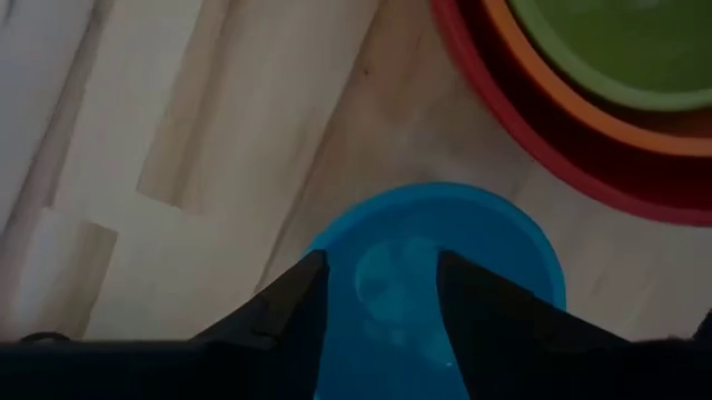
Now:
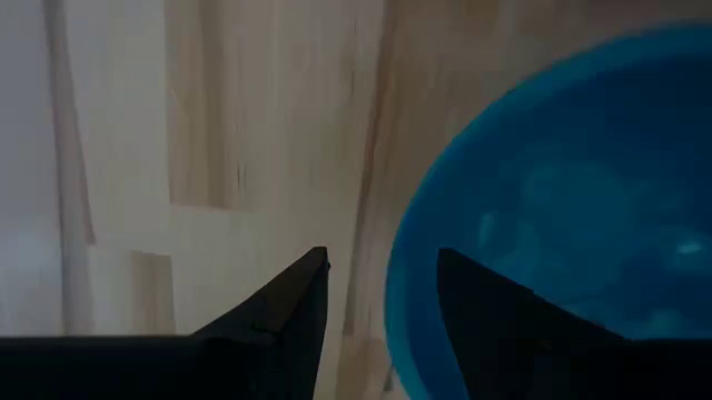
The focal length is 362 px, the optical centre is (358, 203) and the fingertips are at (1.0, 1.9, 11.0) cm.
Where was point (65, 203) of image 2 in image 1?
[37, 168]
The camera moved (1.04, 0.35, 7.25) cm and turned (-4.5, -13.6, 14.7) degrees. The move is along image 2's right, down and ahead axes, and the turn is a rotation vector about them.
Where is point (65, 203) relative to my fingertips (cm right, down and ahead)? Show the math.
In image 1: (37, 168)
Lens distortion: small
Corrected for the turn = (37, 168) rotated by (4.5, 13.6, -14.7) degrees = (163, 207)
Disparity in x = 163 - 65 = 98 px
Pixels from centre = 163 - 358 = -195 px
Depth = (focal length * move right - pixels from centre * move ahead) / disparity = (362 * 1.04 - (-195) * 7.25) / 98 = (376.48 - (-1413.75)) / 98 = 1790.23 / 98 = 18.3 cm
Right of the camera ≈ -15.1 cm
Down from the camera ≈ 0.0 cm
Offset = (right, down, depth) - fingertips = (-15.1, 0.0, 18.3) - (1.0, 1.9, 11.0) = (-16.1, -1.9, 7.3) cm
Between the fingers? no
